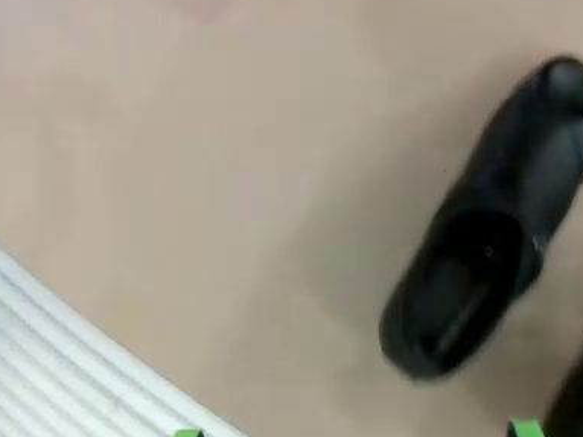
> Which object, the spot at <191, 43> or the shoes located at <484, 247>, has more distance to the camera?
The spot at <191, 43>.
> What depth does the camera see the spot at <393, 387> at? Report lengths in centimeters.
Around 42cm.
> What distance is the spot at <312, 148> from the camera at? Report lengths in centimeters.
Around 44cm.
